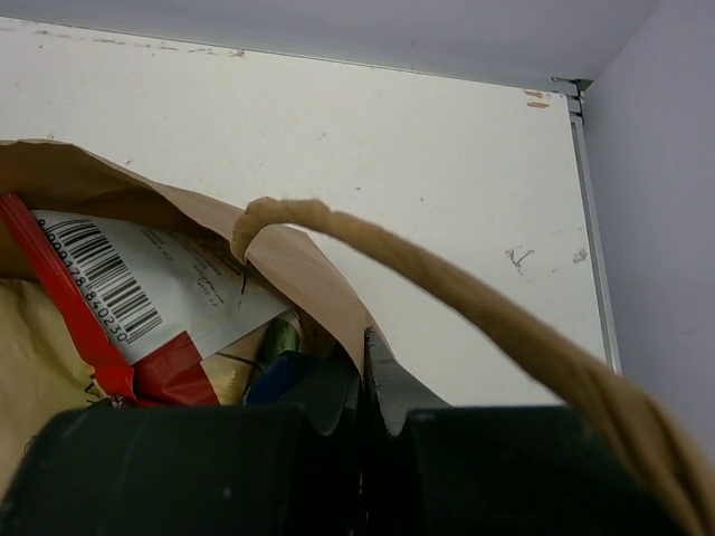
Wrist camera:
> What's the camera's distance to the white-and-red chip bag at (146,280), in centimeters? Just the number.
19.7
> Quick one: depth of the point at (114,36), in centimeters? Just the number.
53.5
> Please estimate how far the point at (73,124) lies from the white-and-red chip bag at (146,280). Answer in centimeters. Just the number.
40.8
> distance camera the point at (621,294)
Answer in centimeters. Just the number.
52.9
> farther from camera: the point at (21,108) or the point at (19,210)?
point at (21,108)
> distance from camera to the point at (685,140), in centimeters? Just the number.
46.7
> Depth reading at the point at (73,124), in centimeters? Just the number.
48.7
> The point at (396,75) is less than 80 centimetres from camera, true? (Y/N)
Y
